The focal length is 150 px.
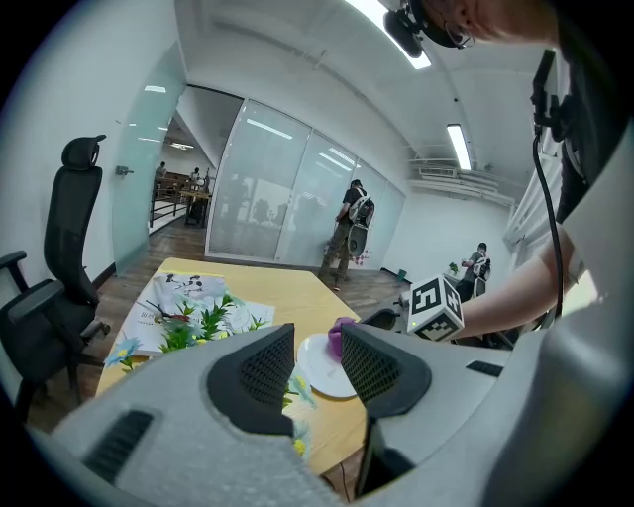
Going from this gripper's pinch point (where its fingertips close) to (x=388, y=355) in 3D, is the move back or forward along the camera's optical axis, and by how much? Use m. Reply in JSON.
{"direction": "back", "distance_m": 0.049}

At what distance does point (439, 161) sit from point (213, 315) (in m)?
4.569

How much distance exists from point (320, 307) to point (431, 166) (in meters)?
4.294

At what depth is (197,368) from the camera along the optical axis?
4.4 cm

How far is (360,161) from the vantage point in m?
2.613

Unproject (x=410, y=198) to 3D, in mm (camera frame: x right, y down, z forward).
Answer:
(2681, -1514, 3771)

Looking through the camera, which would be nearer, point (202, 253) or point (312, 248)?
point (202, 253)

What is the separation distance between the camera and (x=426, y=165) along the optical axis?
2971mm

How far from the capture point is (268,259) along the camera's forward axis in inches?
95.83

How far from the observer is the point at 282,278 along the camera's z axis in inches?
22.69

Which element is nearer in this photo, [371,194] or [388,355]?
[388,355]

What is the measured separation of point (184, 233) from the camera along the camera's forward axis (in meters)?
2.323

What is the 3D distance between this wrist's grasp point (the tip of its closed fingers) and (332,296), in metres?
0.467

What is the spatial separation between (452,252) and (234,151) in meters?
4.731

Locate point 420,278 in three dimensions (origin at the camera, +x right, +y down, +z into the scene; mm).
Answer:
(2685, 716, 3419)

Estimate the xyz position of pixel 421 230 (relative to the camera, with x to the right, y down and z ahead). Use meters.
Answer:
(2.775, -0.560, 3.505)

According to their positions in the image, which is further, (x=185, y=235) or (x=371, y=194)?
(x=371, y=194)

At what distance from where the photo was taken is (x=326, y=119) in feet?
6.494

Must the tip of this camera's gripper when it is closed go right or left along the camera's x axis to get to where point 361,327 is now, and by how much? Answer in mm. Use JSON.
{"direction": "right", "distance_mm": 25}

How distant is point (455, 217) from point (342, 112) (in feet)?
11.396

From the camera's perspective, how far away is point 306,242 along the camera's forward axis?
8.767ft

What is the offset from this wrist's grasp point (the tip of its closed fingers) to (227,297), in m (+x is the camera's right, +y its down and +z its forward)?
(-0.103, -0.004, 0.032)

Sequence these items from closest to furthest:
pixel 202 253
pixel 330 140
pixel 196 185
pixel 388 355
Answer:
pixel 388 355, pixel 202 253, pixel 330 140, pixel 196 185

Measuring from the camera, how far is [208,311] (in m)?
0.126

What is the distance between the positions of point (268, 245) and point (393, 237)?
345.6cm

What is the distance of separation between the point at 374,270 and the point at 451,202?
9.056ft

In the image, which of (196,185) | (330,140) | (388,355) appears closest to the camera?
(388,355)
